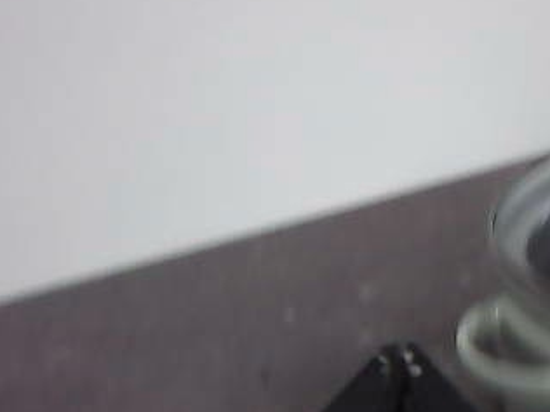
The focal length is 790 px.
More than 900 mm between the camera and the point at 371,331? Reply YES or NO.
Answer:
NO.
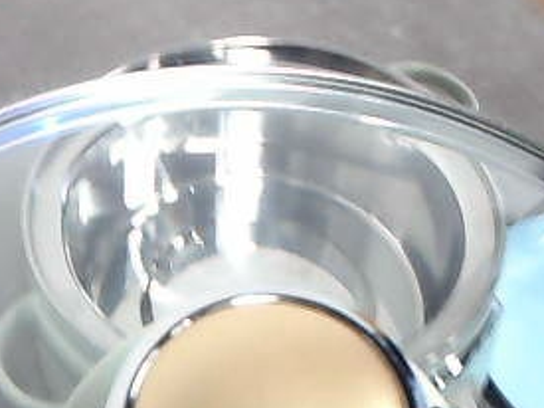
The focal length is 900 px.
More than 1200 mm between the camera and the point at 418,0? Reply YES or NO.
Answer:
NO.
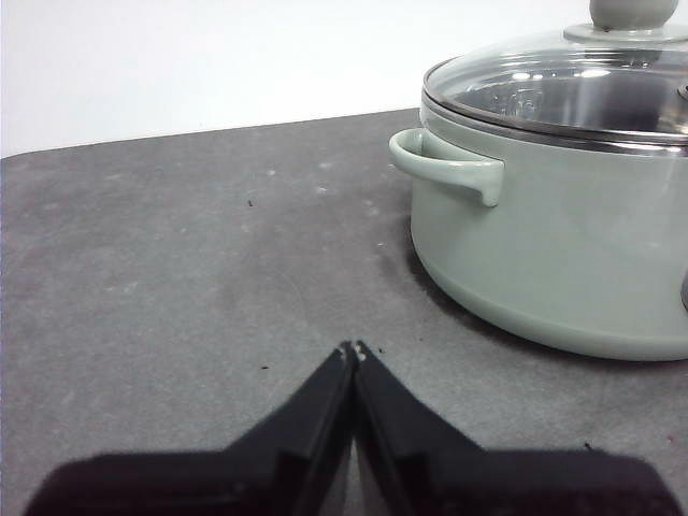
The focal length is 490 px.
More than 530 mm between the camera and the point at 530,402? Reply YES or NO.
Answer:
NO.
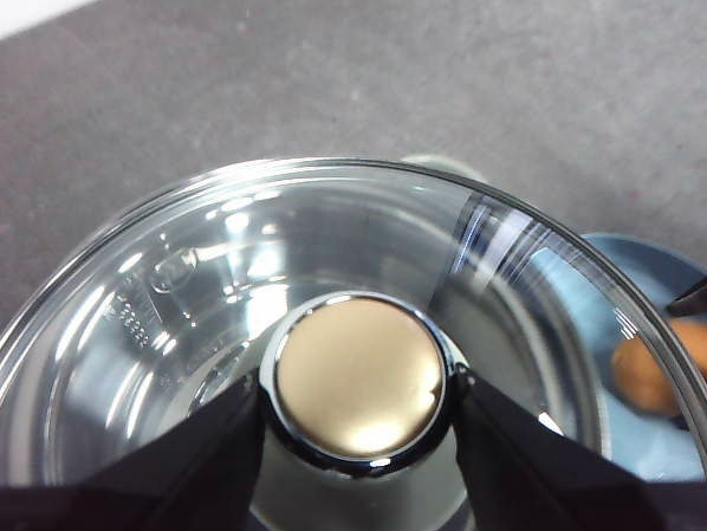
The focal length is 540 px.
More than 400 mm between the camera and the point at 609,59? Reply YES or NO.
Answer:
YES.
